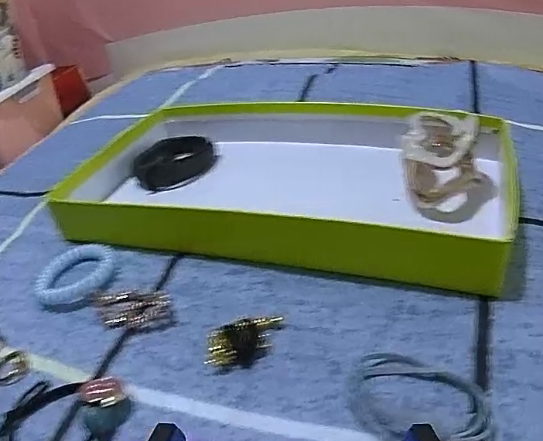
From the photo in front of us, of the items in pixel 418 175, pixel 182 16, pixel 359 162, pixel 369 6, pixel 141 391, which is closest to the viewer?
pixel 141 391

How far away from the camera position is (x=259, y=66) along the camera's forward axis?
57.0 centimetres

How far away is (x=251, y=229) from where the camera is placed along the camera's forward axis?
235 mm

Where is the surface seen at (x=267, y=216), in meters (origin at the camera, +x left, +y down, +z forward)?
(0.002, -0.002, 0.227)

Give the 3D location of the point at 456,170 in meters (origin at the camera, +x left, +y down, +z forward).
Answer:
(-0.104, -0.031, 0.257)

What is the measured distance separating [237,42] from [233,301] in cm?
151.5

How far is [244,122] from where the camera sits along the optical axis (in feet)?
1.24

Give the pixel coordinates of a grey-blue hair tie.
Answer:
(418, 399)

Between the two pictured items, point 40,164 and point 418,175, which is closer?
point 418,175

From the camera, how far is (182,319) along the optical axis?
22.2 cm

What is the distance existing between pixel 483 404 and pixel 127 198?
0.886ft

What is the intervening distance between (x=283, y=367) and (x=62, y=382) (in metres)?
0.10

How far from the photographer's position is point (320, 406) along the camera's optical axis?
170mm

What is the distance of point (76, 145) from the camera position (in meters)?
0.46

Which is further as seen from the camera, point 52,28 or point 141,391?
point 52,28

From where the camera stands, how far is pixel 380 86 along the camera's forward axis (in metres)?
0.44

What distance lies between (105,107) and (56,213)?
0.31 meters

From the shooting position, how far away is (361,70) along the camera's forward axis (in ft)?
1.62
